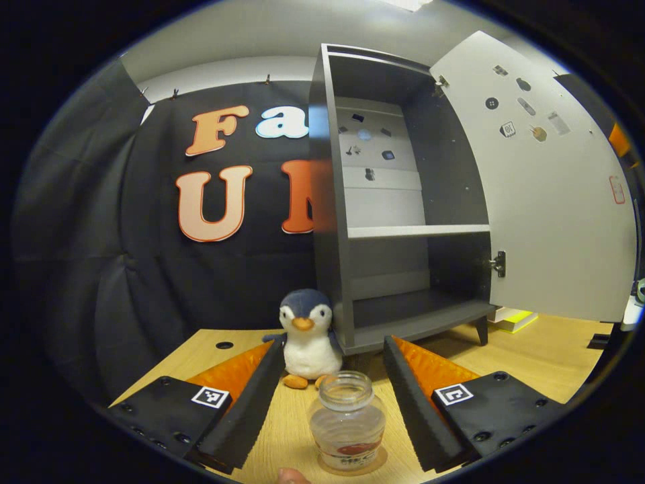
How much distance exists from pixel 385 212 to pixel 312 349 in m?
0.471

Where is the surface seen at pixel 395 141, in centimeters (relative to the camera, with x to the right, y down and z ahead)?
(25.1, -39.9, 64.2)

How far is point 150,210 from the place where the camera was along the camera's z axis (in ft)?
2.217

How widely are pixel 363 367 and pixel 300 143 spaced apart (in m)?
0.843

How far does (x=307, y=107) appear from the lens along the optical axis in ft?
2.619

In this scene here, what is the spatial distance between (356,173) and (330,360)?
22.23 inches

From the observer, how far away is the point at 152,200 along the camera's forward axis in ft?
2.222

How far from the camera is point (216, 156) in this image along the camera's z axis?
0.707 meters

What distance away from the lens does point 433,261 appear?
1.917ft

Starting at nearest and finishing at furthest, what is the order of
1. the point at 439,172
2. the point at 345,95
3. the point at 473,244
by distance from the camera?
the point at 473,244, the point at 439,172, the point at 345,95

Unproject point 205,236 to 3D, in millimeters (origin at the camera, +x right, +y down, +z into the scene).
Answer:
(-420, -21, 692)

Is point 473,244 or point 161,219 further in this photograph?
point 161,219

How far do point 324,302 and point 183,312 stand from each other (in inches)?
26.82

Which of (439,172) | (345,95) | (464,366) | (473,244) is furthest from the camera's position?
(345,95)

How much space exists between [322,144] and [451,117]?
398mm

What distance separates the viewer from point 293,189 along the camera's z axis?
2.346 feet

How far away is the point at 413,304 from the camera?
473 millimetres

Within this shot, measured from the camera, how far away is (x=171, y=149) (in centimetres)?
69.2

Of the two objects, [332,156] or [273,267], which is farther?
[273,267]

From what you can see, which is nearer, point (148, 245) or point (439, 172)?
point (439, 172)

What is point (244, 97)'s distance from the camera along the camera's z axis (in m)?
0.767

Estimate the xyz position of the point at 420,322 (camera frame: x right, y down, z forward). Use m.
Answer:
(0.189, 0.176, 0.357)

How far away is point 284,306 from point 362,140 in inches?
24.04
